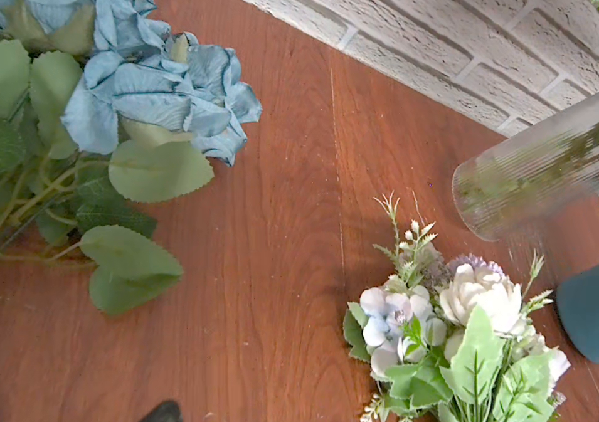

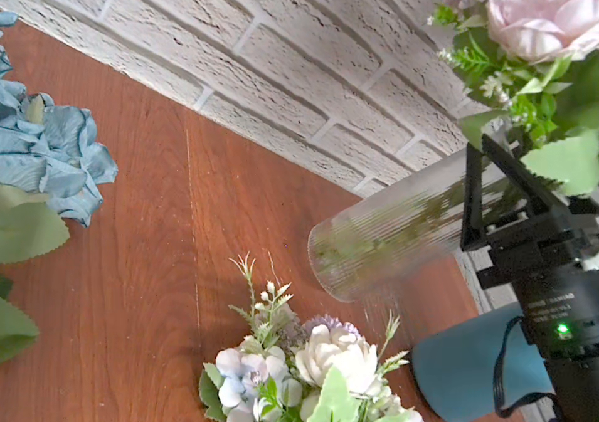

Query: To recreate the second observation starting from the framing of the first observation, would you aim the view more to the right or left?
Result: Right.
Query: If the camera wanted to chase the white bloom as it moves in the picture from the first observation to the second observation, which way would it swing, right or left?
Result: Left.
